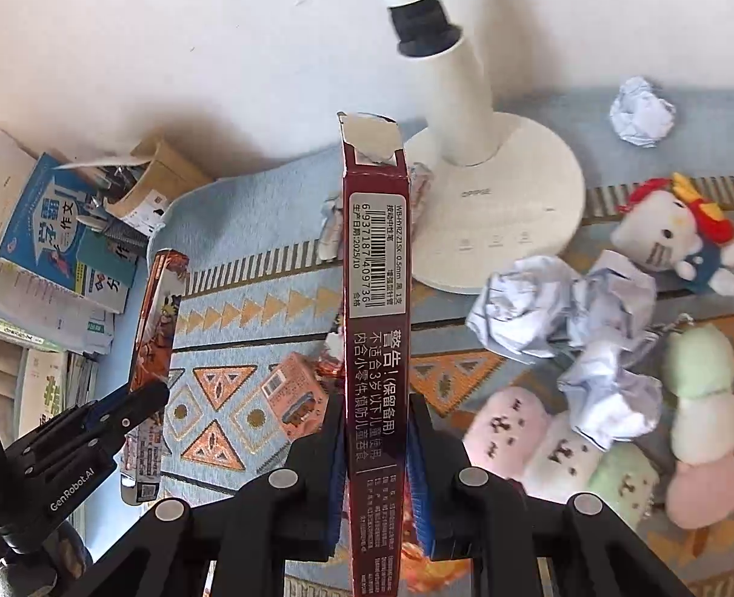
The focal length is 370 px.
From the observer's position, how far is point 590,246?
0.194m

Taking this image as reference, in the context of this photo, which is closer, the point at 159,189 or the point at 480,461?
the point at 480,461

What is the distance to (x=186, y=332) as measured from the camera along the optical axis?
30.1cm

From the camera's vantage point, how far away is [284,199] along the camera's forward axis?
0.300m

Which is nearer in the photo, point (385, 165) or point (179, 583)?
point (179, 583)

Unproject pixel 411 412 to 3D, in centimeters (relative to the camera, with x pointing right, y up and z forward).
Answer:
(1.3, -3.3, 10.5)

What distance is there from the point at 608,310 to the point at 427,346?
104mm

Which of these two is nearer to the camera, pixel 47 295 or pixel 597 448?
pixel 597 448

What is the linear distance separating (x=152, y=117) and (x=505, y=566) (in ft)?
1.351

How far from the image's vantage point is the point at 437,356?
0.683 ft

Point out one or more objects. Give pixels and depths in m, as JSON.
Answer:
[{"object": "plush toys", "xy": [550, 451], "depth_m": 0.157}, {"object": "dark red pen box", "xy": [375, 304], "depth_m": 0.092}]

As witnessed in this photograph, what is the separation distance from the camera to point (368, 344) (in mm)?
93

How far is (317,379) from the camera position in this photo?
9.04 inches

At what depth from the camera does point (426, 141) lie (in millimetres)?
264

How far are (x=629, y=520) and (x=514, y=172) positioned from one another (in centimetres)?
21.8

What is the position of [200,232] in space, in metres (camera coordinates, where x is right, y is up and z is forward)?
(-0.166, 0.066, 0.341)

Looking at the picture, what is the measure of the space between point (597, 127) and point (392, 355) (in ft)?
0.823

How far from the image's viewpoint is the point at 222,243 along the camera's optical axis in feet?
1.041
